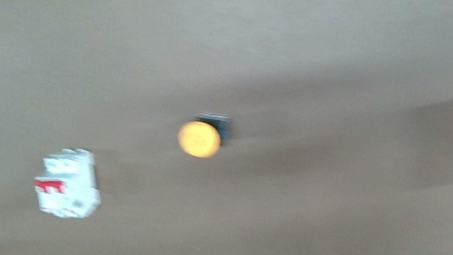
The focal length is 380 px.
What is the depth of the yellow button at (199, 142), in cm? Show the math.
Physical size ≈ 3.9 cm
Edge pixels: (199, 121), (199, 157)
Size in the image = 157 − 121 = 36 px
Distance from the camera = focal length × physical size / size in the image = 380 × 3.9 / 36 = 41.2 cm
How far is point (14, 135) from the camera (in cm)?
49.8
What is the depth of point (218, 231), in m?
0.529
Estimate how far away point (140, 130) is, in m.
0.492
